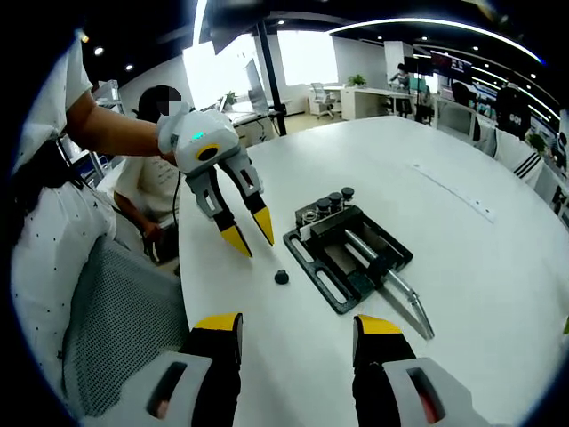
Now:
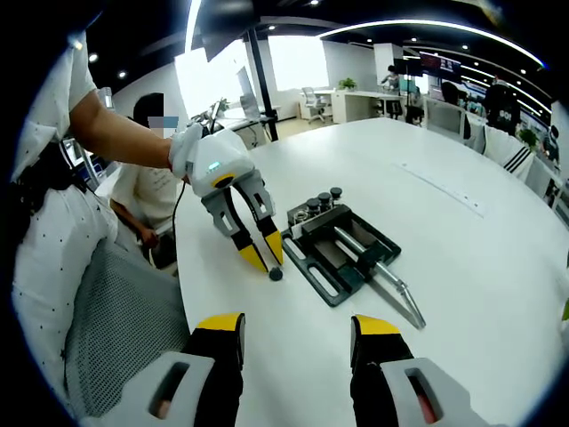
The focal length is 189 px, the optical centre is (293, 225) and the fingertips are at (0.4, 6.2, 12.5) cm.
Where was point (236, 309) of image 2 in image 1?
[235, 309]
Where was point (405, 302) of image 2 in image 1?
[416, 313]
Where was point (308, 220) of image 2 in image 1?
[318, 221]
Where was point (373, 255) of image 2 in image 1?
[385, 262]
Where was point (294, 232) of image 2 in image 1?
[303, 234]
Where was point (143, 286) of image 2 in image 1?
[142, 283]
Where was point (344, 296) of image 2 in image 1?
[353, 304]
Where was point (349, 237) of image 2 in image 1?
[360, 241]
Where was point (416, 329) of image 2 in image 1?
[424, 340]
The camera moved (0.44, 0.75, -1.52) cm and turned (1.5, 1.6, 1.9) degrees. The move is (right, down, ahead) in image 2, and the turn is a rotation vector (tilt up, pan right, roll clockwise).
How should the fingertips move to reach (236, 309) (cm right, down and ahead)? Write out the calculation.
Same point in image 1: (235, 309)
Lens distortion: small
Without the rotation = (235, 309) rotated by (-1.5, -1.6, -1.9) degrees = (231, 318)
Parallax in y = 318 - 309 = 9 px, too small to triangulate
Depth ≈ 23.0 cm
Right of the camera ≈ -7.6 cm
Down from the camera ≈ 11.3 cm
From the fingertips = (right, down, depth) - fingertips = (-7.6, 11.3, 23.0) - (0.4, 6.2, 12.5) = (-8.0, 5.1, 10.5) cm
Between the fingers? no
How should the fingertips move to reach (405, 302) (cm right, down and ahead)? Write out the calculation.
Same point in image 1: (416, 313)
Lens distortion: too large to triangulate
Depth ≈ 17.8 cm
Right of the camera ≈ 13.1 cm
Down from the camera ≈ 9.0 cm
From the fingertips = (right, down, depth) - fingertips = (13.1, 9.0, 17.8) - (0.4, 6.2, 12.5) = (12.7, 2.8, 5.3) cm
Between the fingers? no
